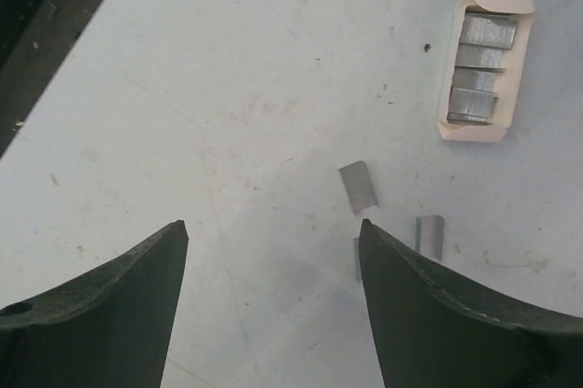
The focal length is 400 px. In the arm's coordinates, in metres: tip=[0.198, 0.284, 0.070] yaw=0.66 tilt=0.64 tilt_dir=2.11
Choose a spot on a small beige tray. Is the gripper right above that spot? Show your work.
Small beige tray: pixel (512, 4)
Where the gripper would land: (261, 188)
Offset right in the picture ~ 0.111 m
Offset up in the picture ~ 0.087 m
Picture right, in the arm's axes = (cos(yaw), sin(yaw)) = (cos(0.66), sin(0.66)) = (0.790, 0.613)
Picture up, in the arm's axes = (-sin(yaw), cos(yaw)) = (-0.613, 0.790)
Move = offset right * picture right + offset up * picture up = 0.111 * (0.790, 0.613) + 0.087 * (-0.613, 0.790) = (0.034, 0.137) m
New position = tip + move = (0.198, 0.284) + (0.034, 0.137) = (0.232, 0.421) m
Length of the move = sqrt(0.034**2 + 0.137**2) = 0.141 m
Lined up (within 0.02 m)? 0.141 >= 0.02, so no
